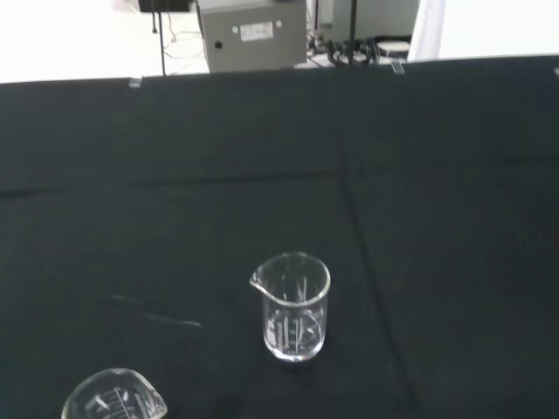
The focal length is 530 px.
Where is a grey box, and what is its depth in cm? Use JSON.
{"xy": [253, 33], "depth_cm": 223.7}
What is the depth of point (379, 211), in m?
0.720
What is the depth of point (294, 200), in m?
0.742
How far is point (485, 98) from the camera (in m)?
0.944
